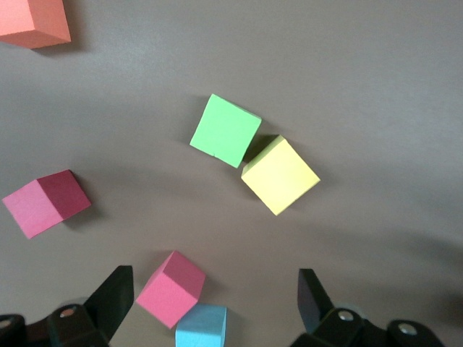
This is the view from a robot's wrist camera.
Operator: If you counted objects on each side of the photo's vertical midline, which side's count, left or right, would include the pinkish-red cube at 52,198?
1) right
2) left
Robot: 2
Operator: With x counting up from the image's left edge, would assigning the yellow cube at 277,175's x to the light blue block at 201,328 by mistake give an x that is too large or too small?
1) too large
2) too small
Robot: 1
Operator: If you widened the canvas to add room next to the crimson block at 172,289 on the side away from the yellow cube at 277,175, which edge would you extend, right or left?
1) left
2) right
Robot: 1
